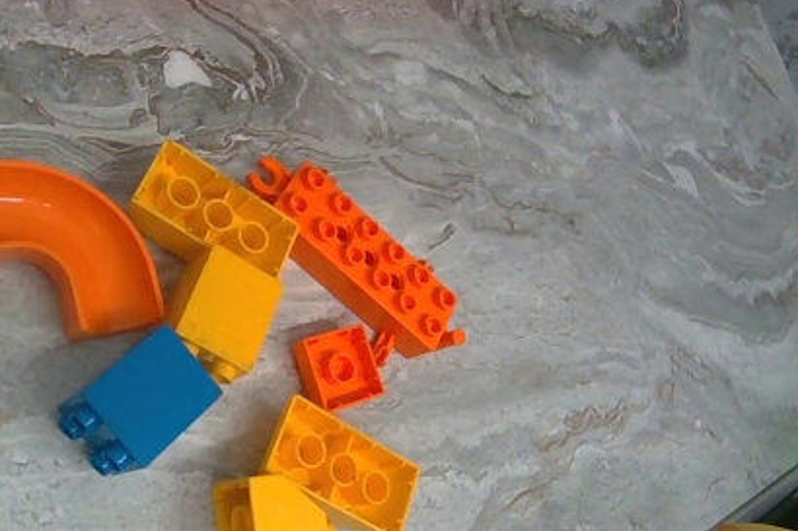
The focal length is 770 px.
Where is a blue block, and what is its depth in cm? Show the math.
Pixel: (150, 395)
Endpoints: (88, 448), (195, 360)
Span in pixels = √((195 − 88)² + (448 − 360)²) = 139 px
True span ≈ 4.6 cm
Distance = focal length × true span ÷ span in pixels = 770 × 4.6 ÷ 139 = 25.5 cm
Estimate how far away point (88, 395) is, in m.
0.24
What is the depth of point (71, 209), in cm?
26.9
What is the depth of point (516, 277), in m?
0.40
